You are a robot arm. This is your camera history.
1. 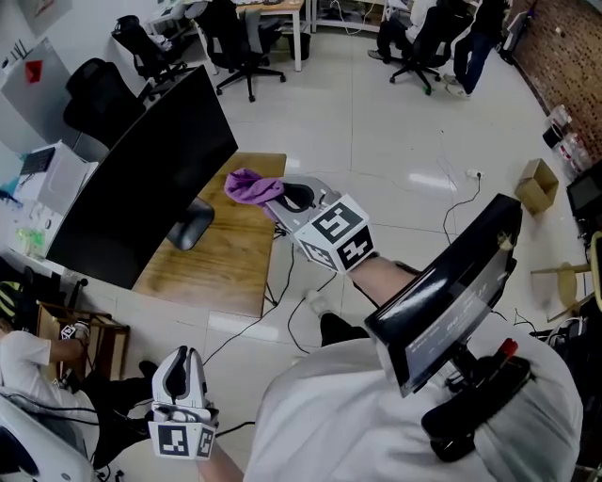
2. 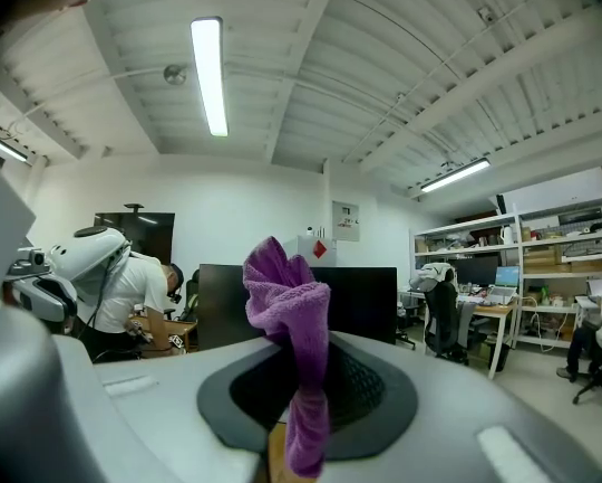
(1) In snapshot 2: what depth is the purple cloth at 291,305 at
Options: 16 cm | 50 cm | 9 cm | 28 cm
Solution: 9 cm
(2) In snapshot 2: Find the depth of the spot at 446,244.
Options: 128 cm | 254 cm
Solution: 254 cm
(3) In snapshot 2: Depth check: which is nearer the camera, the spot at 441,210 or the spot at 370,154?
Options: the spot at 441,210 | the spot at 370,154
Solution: the spot at 370,154
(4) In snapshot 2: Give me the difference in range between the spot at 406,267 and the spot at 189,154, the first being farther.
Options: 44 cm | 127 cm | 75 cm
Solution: 75 cm
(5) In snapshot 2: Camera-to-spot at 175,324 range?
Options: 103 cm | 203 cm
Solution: 103 cm
